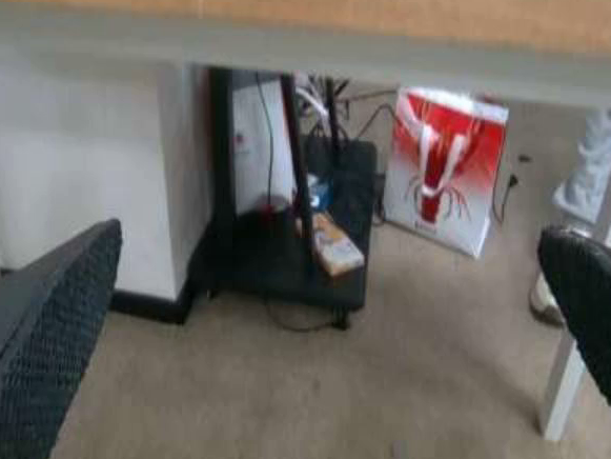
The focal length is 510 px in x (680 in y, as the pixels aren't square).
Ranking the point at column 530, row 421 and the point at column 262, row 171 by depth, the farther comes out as the point at column 262, row 171.
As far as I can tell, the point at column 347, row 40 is 8 inches from the camera.
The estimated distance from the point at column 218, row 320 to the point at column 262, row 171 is 11 inches.
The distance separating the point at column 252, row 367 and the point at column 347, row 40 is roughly 36 inches.
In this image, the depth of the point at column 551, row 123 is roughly 83 inches.
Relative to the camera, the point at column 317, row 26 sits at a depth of 8 inches.
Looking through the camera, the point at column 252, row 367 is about 43 inches away.
